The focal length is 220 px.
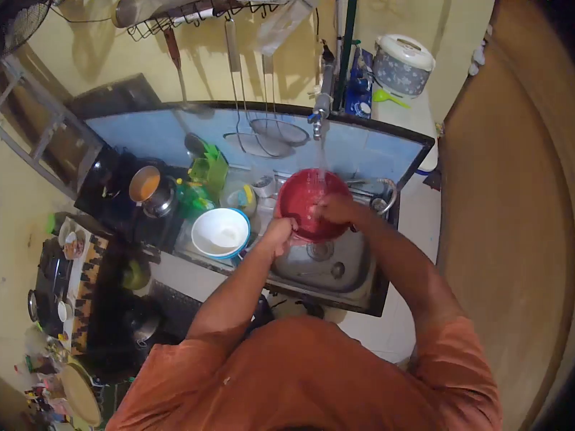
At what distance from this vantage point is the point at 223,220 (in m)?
0.703

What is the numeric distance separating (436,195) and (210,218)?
1.629 metres

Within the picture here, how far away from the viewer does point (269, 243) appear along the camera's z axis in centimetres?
47.8

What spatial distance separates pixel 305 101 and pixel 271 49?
30.1 cm

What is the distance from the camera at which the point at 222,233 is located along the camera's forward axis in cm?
69.8

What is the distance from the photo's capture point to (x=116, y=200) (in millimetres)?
964

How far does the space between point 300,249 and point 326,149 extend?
1.314 feet

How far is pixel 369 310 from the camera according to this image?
2.073 ft

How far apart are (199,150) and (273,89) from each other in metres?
0.367

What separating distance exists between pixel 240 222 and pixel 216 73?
488mm

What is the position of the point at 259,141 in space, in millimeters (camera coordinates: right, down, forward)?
(-74, -202, 582)

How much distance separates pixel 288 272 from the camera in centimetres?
85.4

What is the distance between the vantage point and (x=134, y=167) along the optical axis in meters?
0.965

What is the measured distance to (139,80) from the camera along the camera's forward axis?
56.1 cm

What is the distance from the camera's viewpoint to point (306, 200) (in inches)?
24.01

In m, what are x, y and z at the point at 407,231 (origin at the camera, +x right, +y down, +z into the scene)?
(0.804, 0.108, 1.333)

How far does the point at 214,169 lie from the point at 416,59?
89.7 centimetres

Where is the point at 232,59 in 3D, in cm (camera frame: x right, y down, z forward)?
(-11.6, -35.7, 40.6)
